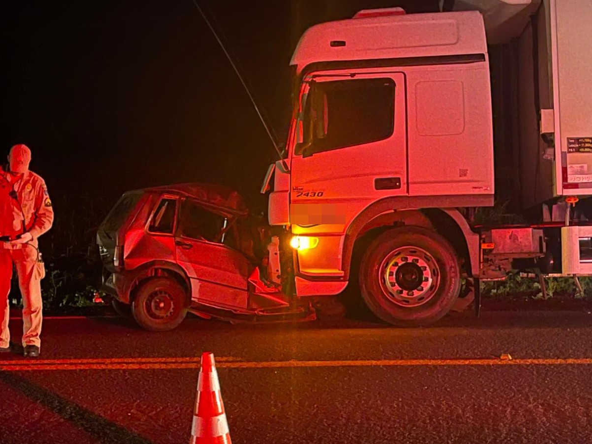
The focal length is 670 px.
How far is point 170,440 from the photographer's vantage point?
4043mm

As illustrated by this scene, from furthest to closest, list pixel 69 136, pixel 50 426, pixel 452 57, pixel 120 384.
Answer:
pixel 69 136, pixel 452 57, pixel 120 384, pixel 50 426

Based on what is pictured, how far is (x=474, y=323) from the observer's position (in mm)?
7251

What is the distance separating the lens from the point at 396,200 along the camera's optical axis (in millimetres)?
6946

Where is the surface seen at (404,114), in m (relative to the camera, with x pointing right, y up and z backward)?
(1.12, 1.10, -6.87)

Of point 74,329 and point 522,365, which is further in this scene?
point 74,329

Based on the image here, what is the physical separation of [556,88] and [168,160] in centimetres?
1155

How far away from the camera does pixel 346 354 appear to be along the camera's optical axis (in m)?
5.89

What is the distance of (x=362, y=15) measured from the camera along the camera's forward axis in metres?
7.13

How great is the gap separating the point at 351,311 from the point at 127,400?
363cm

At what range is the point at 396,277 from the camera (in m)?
7.13

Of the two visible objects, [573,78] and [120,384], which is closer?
[120,384]

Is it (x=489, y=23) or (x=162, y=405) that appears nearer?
(x=162, y=405)

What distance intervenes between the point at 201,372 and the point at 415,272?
13.4 feet

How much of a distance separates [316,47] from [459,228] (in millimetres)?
2449

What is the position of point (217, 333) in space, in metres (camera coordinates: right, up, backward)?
(-0.83, -1.17, -7.00)

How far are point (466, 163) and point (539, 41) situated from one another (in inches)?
64.6

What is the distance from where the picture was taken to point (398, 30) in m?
6.87

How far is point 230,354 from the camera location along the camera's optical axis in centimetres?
599

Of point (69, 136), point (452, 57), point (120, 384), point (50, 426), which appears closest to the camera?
point (50, 426)

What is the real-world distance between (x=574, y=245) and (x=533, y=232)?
44 cm

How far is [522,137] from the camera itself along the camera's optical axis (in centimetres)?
792

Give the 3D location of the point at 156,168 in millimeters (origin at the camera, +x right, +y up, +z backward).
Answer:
(-3264, 1251, -15553)
